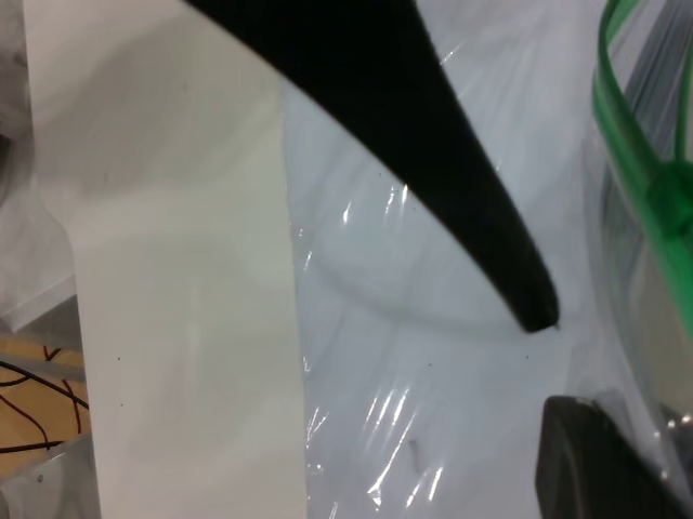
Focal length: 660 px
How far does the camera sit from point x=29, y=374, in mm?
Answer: 1034 mm.
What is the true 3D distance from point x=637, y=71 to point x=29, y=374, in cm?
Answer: 102.5 cm.
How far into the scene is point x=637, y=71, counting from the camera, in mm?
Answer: 226 mm.
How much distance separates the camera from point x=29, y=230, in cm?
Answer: 96.9 cm.
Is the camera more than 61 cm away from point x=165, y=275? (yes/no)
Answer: No.
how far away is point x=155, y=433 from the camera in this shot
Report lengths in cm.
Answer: 33.1 cm.
